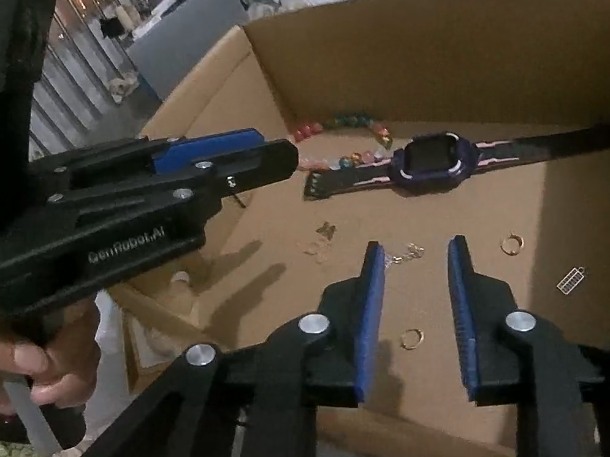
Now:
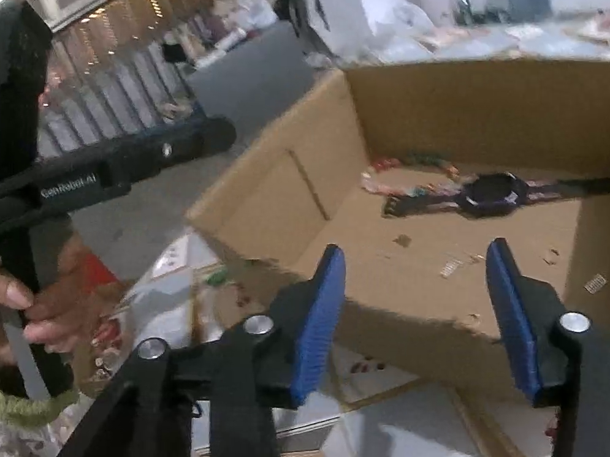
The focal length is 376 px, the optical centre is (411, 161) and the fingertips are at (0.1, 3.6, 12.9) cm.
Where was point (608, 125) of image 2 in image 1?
[579, 66]
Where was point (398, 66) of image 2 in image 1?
[322, 7]
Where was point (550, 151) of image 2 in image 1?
[505, 101]
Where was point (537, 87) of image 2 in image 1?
[487, 21]
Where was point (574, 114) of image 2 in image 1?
[534, 54]
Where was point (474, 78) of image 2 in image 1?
[411, 15]
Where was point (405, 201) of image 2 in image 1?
[328, 177]
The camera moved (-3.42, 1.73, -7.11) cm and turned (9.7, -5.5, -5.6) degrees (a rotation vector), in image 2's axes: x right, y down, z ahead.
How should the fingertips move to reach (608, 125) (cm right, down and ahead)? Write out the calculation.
In image 1: (579, 66)
Lens distortion: too large to triangulate
Estimated depth: about 28.3 cm
Right of the camera: about 16.4 cm
Down from the camera: about -2.9 cm
From the fingertips = (right, down, depth) - fingertips = (16.4, -2.9, 28.3) - (0.1, 3.6, 12.9) = (16.3, -6.5, 15.4) cm
Between the fingers? no
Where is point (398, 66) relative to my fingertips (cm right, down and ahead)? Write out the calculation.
In image 1: (322, 7)
Lens distortion: too large to triangulate
Estimated depth: about 34.6 cm
Right of the camera: about -1.3 cm
Down from the camera: about -8.9 cm
From the fingertips = (right, down, depth) - fingertips = (-1.3, -8.9, 34.6) - (0.1, 3.6, 12.9) = (-1.4, -12.5, 21.7) cm
Between the fingers? no
